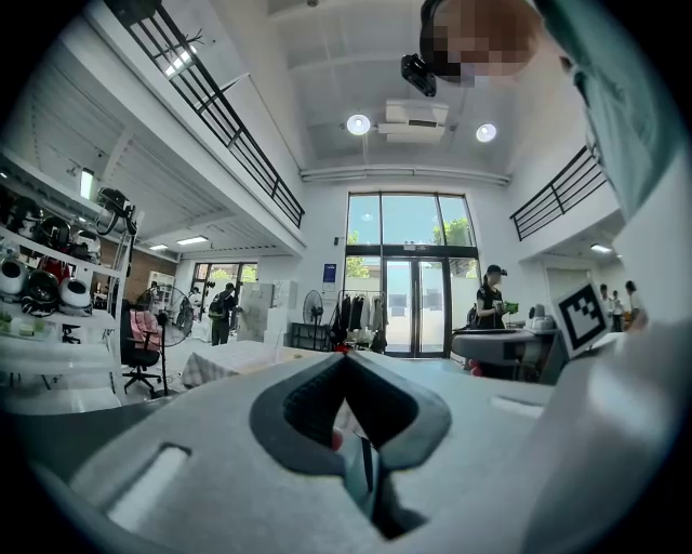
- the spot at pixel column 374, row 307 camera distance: 3.18 m
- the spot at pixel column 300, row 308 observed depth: 3.74 m
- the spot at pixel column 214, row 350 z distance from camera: 0.91 m
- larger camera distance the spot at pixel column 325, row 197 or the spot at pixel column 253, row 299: the spot at pixel column 325, row 197
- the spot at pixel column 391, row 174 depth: 4.01 m
